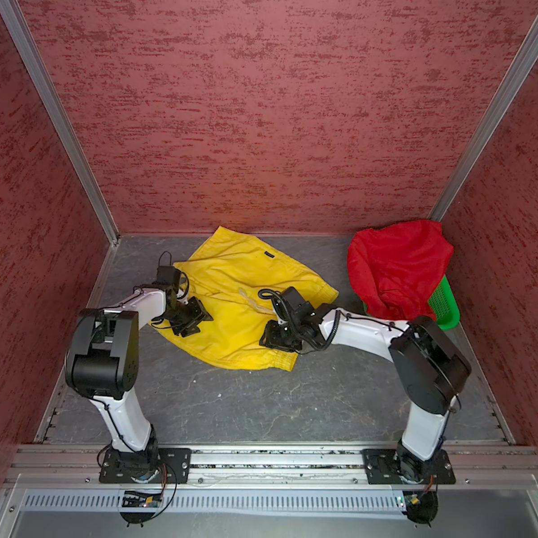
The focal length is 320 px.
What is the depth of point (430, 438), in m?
0.594
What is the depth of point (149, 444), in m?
0.662
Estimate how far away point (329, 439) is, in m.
0.797
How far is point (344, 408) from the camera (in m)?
0.844
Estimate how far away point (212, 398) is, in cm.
85.6
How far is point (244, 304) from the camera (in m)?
1.015
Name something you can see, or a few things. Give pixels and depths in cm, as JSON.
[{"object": "aluminium mounting rail", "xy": [480, 466], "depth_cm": 77.1}]
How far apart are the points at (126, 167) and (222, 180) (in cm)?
31.0
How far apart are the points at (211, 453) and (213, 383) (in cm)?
16.5
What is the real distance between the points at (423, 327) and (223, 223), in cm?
86.1
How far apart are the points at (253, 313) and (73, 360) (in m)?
0.556
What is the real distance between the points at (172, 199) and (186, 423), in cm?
72.1
